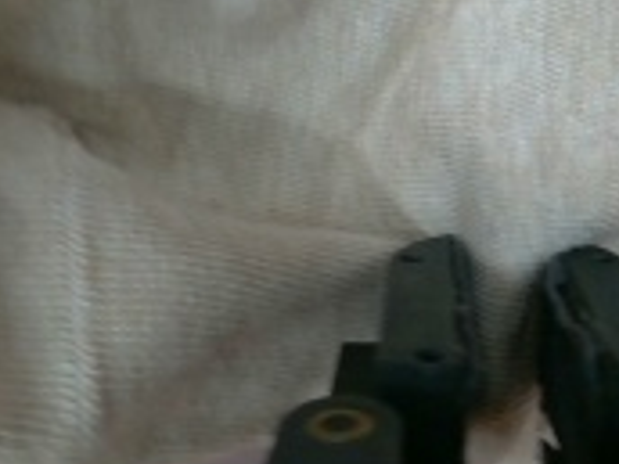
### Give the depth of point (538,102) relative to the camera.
The range from the camera to point (538,102) is 0.086 metres.

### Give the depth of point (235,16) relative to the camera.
The range from the camera to point (235,16) is 0.090 metres.

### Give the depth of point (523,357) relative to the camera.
The range from the camera to point (523,357) is 0.095 metres.

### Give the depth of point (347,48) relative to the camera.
The range from the camera to point (347,48) is 0.091 metres.

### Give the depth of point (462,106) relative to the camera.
The range from the camera to point (462,106) is 0.088 metres.

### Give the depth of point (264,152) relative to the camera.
The range from the camera to point (264,152) is 0.094 metres.

